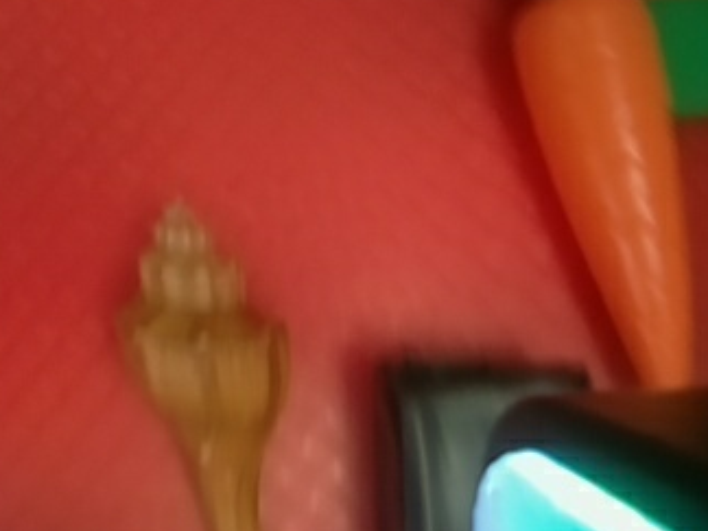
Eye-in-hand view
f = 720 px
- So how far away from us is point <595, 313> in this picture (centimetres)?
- 17.4 cm
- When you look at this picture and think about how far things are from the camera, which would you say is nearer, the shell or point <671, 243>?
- The shell
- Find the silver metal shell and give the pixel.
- Not in view
